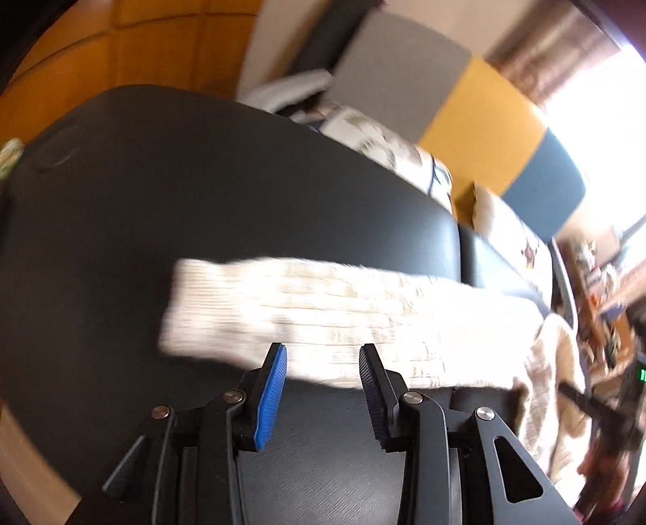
**need distance point (x=256, y=412) to point (x=203, y=130)
a: 1.660m
b: 3.517m
c: 0.783m
d: 0.370m**
d

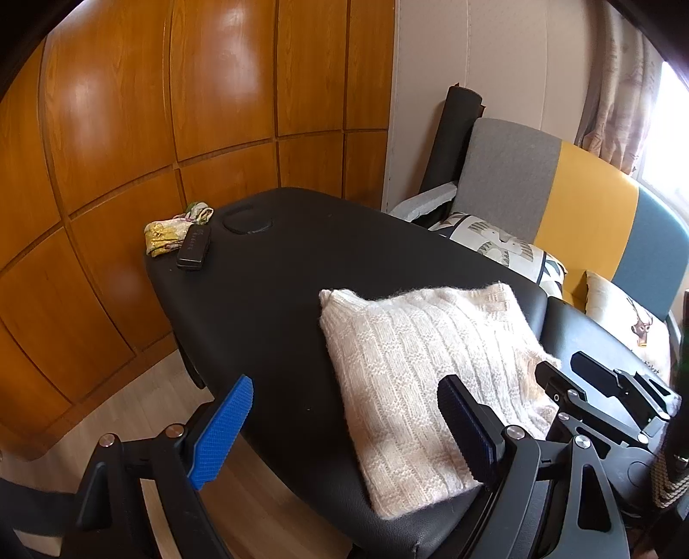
**need distance point (x=307, y=306) to point (x=491, y=331)
a: 0.241m
b: 0.136m
c: 0.427m
d: 0.757m**
a

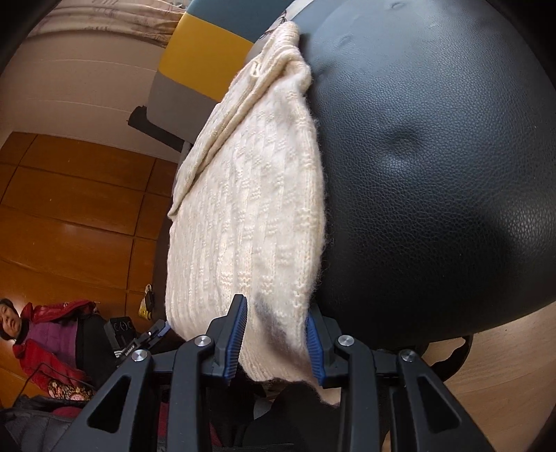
**need distance point (x=418, y=169) to point (x=204, y=136)
a: 0.179m
b: 0.369m**
b

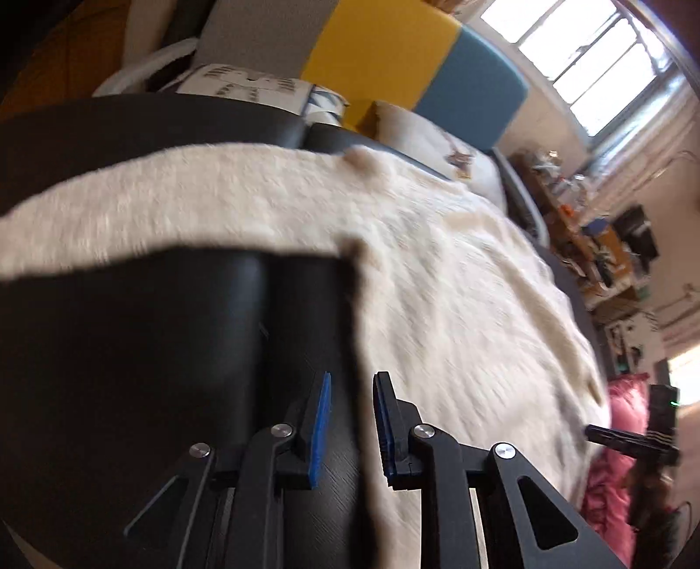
**need distance point (x=554, y=427) to point (x=154, y=130)
a: 1.158m
b: 0.624m**
b

